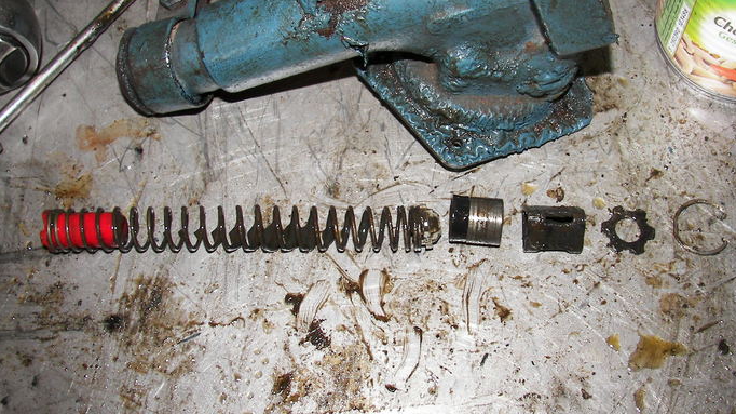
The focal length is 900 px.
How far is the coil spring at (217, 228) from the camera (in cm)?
50.1
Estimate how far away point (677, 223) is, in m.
0.493
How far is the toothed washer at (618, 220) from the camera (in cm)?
49.6
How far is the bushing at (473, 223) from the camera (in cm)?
49.2
